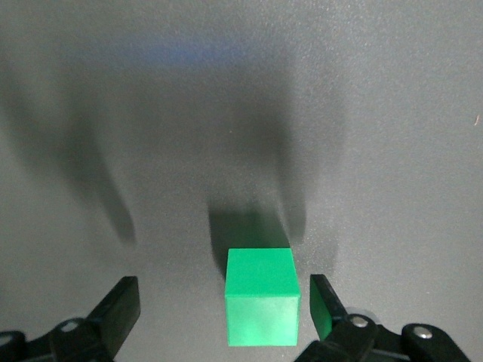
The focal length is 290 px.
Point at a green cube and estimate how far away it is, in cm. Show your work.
Position in the image: (262, 290)
Opposite edges: (262, 249), (262, 345)
Span in the image = 345 - 249 = 96 px
Physical span: about 4.7 cm
Depth = focal length * physical span / span in the image = 290 * 4.7 / 96 = 14.2 cm
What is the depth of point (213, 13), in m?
0.115
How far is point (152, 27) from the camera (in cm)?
11.7
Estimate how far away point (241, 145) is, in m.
0.137
